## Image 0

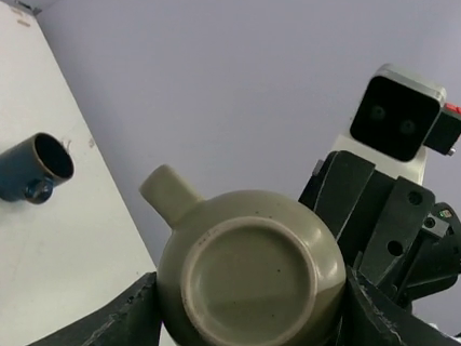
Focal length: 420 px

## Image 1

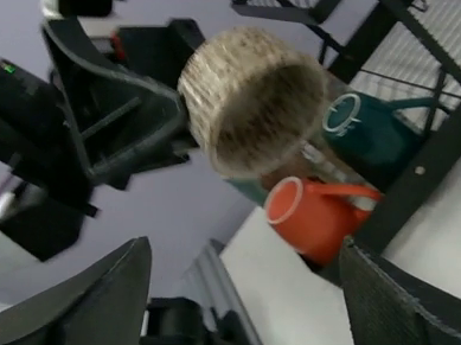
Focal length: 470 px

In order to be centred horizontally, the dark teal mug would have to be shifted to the left.
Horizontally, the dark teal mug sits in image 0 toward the left.
